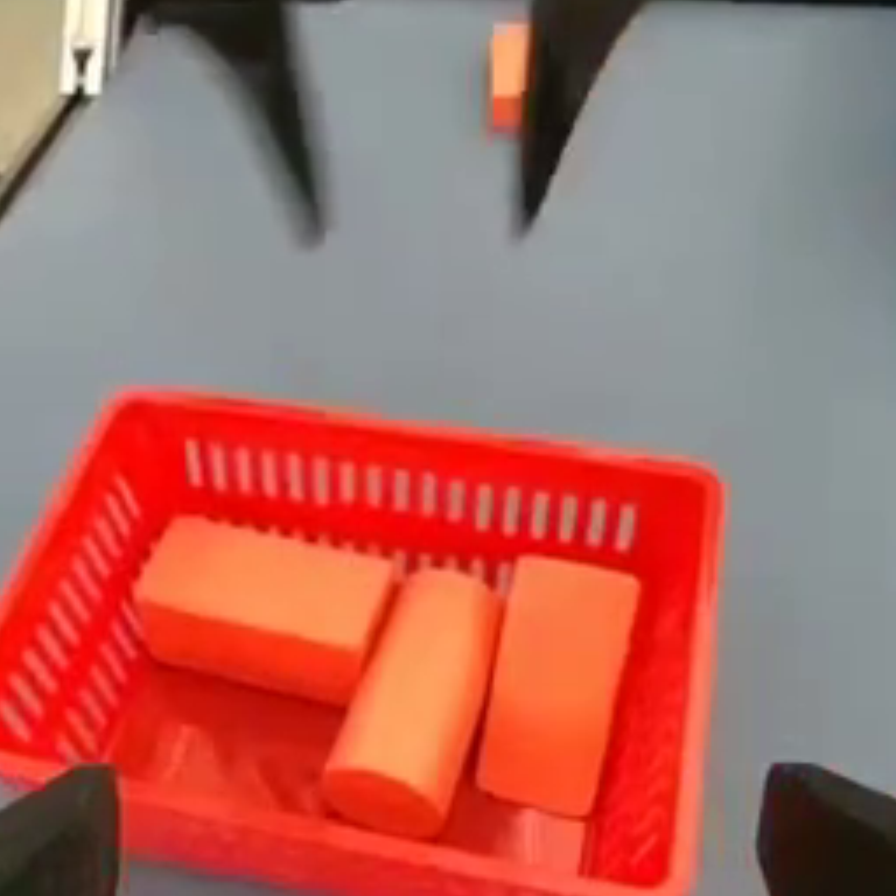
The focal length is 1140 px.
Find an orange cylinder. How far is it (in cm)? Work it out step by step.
Pixel: (414, 712)
Edges: (360, 682), (477, 720)
Size in the image = sqrt((477 - 360)^2 + (720 - 682)^2) = 123 px
Real size ≈ 2.7 cm
Distance = focal length * real size / size in the image = 1140 * 2.7 / 123 = 25.0 cm
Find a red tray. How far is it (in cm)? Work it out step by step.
Pixel: (439, 498)
Edges: (300, 889), (368, 418)
Size in the image = sqrt((368 - 300)^2 + (889 - 418)^2) = 476 px
Real size ≈ 11.0 cm
Distance = focal length * real size / size in the image = 1140 * 11.0 / 476 = 26.3 cm
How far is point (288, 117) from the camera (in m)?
0.279
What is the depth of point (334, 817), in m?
0.266
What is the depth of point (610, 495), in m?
0.261
